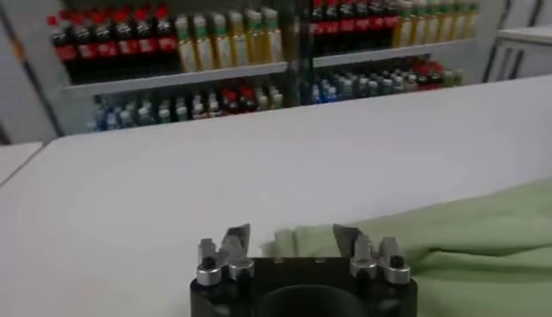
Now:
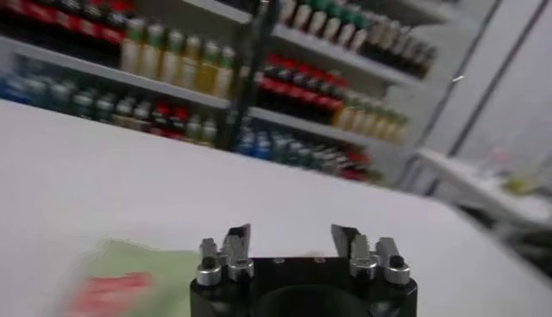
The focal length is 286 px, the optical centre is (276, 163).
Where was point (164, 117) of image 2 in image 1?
[233, 101]
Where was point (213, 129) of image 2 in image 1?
[280, 95]
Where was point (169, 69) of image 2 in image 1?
[224, 53]
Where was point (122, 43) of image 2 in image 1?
[177, 47]
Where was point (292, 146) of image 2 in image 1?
[361, 81]
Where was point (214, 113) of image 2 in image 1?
[273, 80]
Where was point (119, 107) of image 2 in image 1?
[195, 107]
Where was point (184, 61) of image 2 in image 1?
[234, 40]
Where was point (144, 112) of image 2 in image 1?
[215, 103]
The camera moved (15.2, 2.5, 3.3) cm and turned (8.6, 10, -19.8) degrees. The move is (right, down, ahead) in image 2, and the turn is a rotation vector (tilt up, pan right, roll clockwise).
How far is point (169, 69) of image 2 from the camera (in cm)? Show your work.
Same point in image 1: (224, 53)
Lens distortion: small
With the camera's turn undone = (224, 53) rotated by (-8.6, -10, 19.8) degrees = (209, 77)
Shift in x = 209 - 169 = 40 px
Pixels from centre = 209 - 276 = -67 px
Depth = (focal length * move right - pixels from centre * move ahead) / shift = (286 * 15.2 - (-67) * 3.3) / 40 = (4347.2 - (-221.1)) / 40 = 4568.3 / 40 = 114.2 cm
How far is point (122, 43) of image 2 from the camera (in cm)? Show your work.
Same point in image 1: (177, 47)
Lens distortion: small
With the camera's turn undone = (177, 47) rotated by (-8.6, -10, 19.8) degrees = (165, 53)
Shift in x = 165 - 122 = 43 px
Pixels from centre = 165 - 276 = -111 px
Depth = (focal length * move right - pixels from centre * move ahead) / shift = (286 * 15.2 - (-111) * 3.3) / 43 = (4347.2 - (-366.3)) / 43 = 4713.5 / 43 = 109.6 cm
